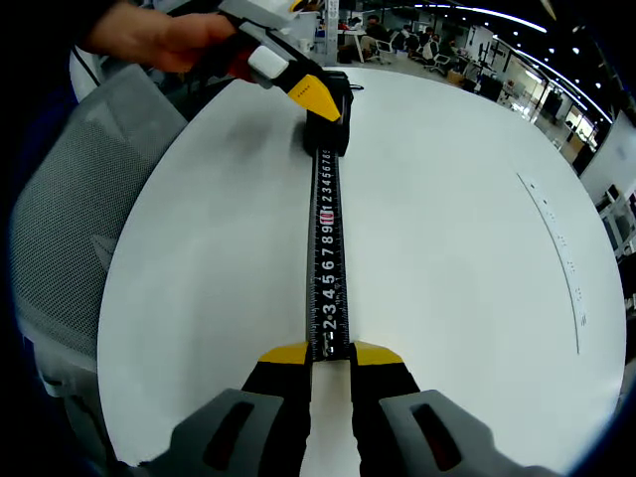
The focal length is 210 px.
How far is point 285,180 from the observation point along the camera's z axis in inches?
7.90

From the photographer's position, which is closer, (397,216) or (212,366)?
(212,366)

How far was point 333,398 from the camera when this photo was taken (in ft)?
0.362

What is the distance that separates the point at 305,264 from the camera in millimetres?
157

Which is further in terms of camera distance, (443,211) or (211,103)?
(211,103)

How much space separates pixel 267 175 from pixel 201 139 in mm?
167

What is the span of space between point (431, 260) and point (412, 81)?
1.703 feet

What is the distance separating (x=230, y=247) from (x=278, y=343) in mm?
88

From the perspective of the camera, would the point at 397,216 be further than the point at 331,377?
Yes

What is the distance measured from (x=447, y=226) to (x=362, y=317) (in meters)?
0.118

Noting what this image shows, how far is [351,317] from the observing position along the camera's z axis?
0.139 metres

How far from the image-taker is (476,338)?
0.125 metres

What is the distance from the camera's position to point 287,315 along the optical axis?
139 millimetres

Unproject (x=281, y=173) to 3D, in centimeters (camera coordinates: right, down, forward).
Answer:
(-4.6, -7.3, 20.6)

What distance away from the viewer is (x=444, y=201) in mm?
190

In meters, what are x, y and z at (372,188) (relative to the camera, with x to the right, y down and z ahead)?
(0.044, -0.054, 0.195)

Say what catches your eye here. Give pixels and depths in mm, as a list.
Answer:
- blade (328, 249): 142 mm

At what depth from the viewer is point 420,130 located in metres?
0.257
